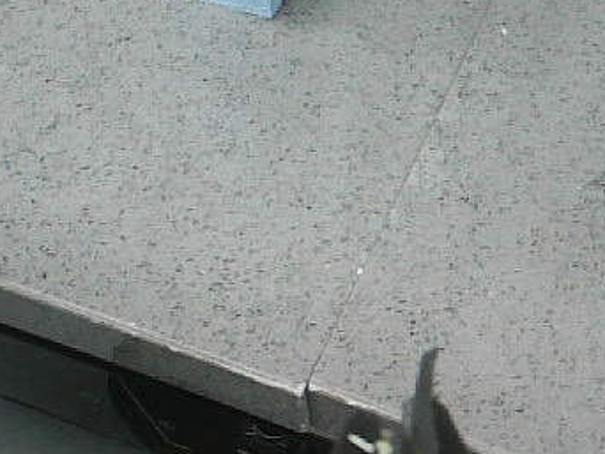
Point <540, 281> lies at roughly 36.2 centimeters from the camera.
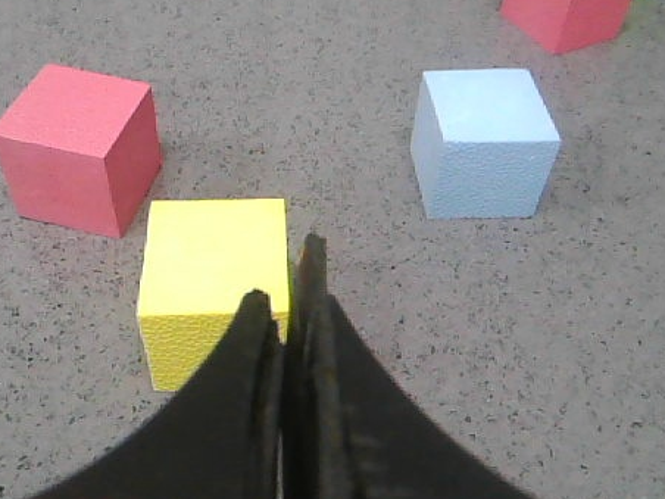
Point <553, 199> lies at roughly 41.7 centimeters from the camera.
